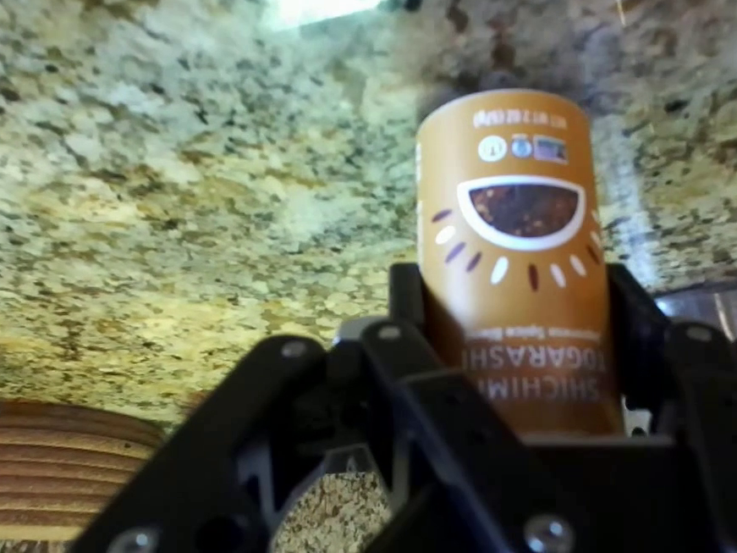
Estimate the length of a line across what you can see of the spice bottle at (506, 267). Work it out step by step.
Actual span ≈ 4.4 cm
Edge pixels: (422, 276), (602, 257)
Apparent span = √((602 − 422)² + (276 − 257)²) = 181 px
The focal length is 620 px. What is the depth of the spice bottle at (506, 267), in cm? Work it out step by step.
Distance = focal length × actual span ÷ apparent span = 620 × 4.4 ÷ 181 = 15.1 cm
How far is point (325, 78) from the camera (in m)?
0.17
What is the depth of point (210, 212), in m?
0.23
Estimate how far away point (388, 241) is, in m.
0.25
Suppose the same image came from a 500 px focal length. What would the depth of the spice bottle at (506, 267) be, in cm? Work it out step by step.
Distance = focal length × actual span ÷ apparent span = 500 × 4.4 ÷ 181 = 12.2 cm
